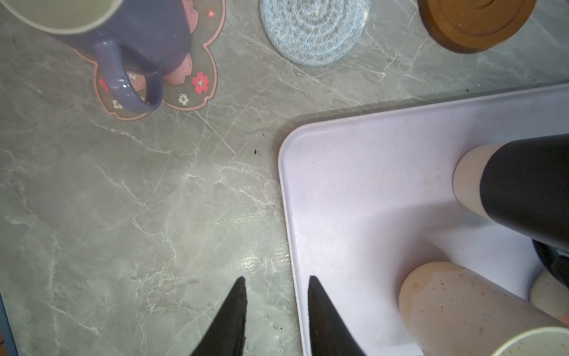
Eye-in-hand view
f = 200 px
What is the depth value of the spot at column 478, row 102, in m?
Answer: 0.20 metres
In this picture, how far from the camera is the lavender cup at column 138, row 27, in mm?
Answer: 127 millimetres
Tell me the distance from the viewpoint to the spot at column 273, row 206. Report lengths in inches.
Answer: 8 inches
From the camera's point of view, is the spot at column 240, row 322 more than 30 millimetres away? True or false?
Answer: true
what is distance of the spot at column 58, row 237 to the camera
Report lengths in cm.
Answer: 21 centimetres
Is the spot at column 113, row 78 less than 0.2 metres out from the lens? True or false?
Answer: true
